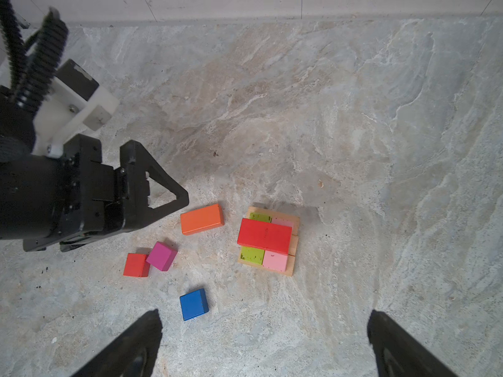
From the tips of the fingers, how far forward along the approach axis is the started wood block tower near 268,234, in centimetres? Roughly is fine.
14 cm
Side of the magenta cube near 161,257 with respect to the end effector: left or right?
left
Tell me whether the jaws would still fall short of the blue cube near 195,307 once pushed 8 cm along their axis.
yes
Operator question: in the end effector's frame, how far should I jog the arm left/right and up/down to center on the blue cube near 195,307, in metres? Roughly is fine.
0.09 m to the left and 0.15 m down
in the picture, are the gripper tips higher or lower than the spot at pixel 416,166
lower
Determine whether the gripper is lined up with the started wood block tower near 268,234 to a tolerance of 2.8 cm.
no
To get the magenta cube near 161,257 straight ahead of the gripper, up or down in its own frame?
down
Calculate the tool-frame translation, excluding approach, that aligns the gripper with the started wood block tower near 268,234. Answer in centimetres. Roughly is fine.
1 cm to the right and 5 cm down
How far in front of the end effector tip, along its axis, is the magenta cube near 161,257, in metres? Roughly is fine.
0.18 m
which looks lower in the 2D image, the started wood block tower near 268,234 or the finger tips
the finger tips
